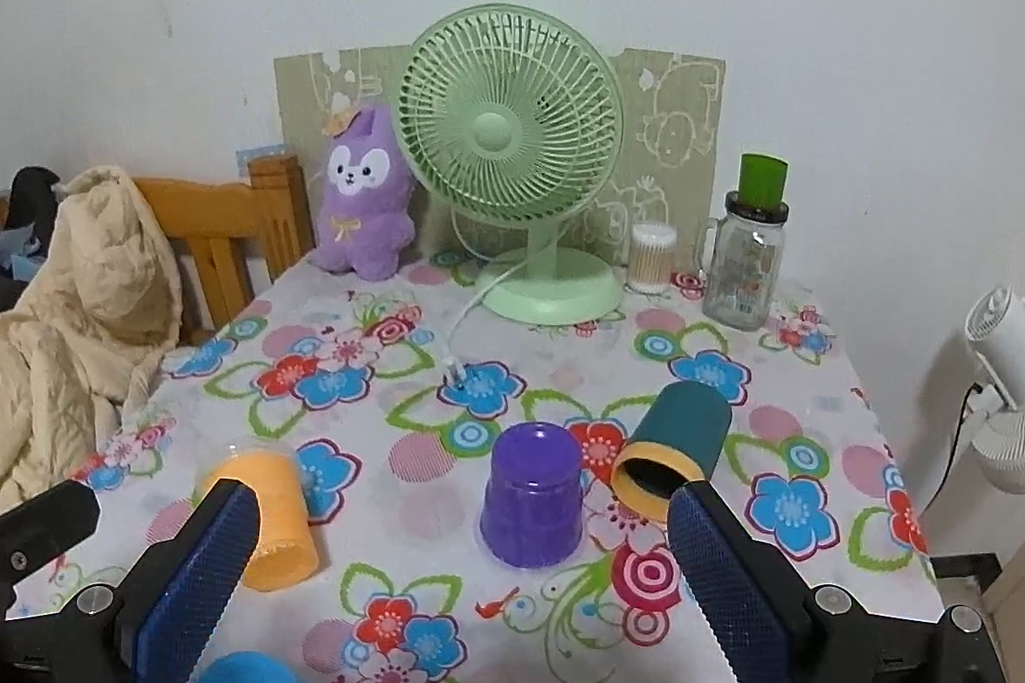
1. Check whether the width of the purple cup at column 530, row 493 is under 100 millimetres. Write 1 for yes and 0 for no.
1
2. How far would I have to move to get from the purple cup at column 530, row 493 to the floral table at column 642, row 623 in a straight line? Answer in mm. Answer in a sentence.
The distance is about 111 millimetres.
